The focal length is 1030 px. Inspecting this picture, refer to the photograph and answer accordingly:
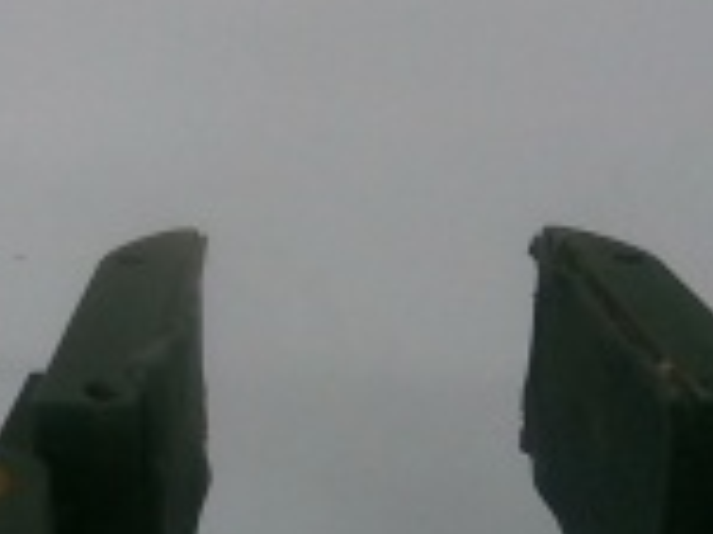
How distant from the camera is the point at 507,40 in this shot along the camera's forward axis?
315 millimetres

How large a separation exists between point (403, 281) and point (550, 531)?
0.073 meters

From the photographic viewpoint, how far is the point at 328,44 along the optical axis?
322 millimetres

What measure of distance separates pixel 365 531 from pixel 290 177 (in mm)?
111

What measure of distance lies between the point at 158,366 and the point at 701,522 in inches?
1.63

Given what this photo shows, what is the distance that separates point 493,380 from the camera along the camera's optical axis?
0.744ft

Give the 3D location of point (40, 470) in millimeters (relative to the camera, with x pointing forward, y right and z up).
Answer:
(71, -22, -14)

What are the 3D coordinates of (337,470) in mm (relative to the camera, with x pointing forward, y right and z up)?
(214, -4, -42)

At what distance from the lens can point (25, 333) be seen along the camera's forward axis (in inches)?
9.82

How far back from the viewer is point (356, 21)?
1.084 feet

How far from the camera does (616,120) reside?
0.284 meters

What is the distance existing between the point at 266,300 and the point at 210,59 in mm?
108

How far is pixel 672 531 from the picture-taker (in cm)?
7.4

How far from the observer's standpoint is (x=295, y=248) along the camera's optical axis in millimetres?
261

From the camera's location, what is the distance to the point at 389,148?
0.936ft

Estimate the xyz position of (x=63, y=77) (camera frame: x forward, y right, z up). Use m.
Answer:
(0.326, -0.096, 0.061)

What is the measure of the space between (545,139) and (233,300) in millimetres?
96
